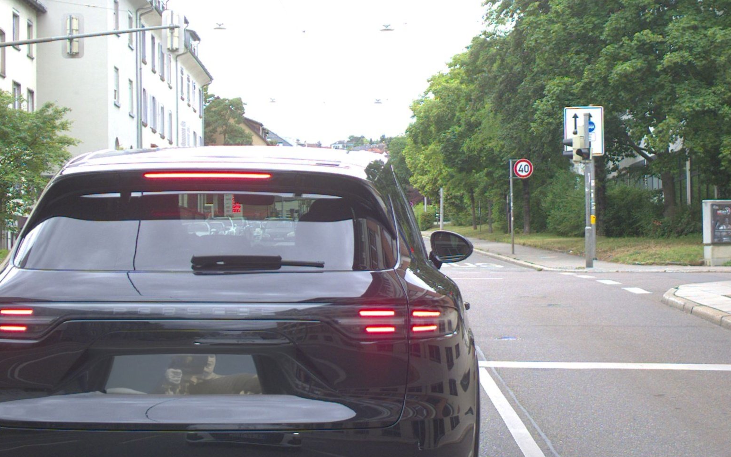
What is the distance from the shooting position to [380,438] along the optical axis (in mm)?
5335

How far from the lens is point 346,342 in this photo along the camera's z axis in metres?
5.38

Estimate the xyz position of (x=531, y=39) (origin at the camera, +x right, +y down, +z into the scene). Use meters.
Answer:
(5.49, -6.20, 53.33)

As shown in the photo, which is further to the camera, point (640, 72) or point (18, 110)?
point (18, 110)

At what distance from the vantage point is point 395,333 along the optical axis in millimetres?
5371

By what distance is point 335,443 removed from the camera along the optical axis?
538cm

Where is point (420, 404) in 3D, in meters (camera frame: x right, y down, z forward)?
(0.18, 0.58, 5.41)

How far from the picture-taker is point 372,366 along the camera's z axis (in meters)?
5.46

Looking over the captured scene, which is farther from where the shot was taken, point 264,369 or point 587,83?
point 587,83

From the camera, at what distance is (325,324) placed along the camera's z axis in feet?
17.8

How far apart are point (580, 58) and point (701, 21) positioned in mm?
4149

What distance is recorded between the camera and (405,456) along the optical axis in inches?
213

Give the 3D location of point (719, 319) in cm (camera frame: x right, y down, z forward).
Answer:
(414, 106, 1892)

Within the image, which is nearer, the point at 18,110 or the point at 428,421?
the point at 428,421

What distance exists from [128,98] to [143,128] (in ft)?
15.1

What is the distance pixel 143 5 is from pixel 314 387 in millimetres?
70681

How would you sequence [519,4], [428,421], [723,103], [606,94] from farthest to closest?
[519,4]
[606,94]
[723,103]
[428,421]

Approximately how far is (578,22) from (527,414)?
34480mm

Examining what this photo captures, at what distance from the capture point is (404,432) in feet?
17.5

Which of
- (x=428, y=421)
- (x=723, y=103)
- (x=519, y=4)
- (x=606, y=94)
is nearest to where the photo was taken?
(x=428, y=421)

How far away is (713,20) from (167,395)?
124ft

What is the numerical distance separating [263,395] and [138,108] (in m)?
68.3

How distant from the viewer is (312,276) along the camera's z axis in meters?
5.37
